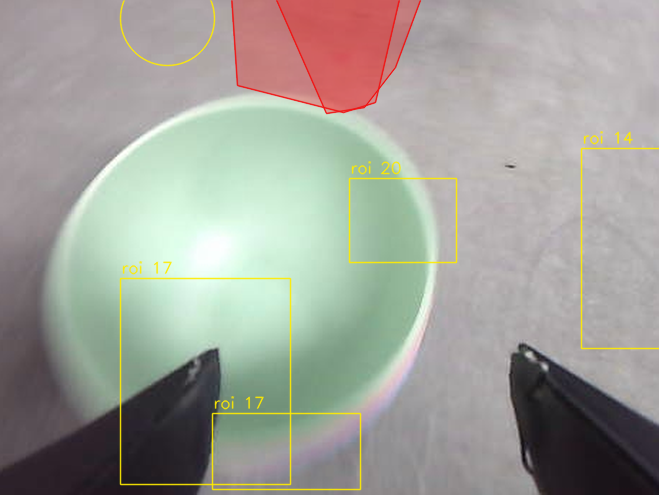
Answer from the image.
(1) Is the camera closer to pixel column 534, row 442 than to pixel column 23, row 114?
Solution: yep
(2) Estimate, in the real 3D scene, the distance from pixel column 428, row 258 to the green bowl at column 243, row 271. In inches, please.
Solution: roughly 3.8 inches
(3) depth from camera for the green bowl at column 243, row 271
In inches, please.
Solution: roughly 12.6 inches
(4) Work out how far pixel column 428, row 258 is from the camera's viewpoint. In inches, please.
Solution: roughly 10.8 inches
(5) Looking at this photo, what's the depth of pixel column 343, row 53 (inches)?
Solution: roughly 16.7 inches
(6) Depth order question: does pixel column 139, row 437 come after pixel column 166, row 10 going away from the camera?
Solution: nope
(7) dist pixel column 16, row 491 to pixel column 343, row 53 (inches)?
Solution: roughly 14.9 inches
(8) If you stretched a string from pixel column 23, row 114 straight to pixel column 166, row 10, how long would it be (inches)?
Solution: roughly 4.9 inches
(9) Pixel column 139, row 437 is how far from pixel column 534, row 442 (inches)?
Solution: roughly 2.7 inches
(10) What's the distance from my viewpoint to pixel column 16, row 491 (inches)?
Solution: roughly 3.2 inches
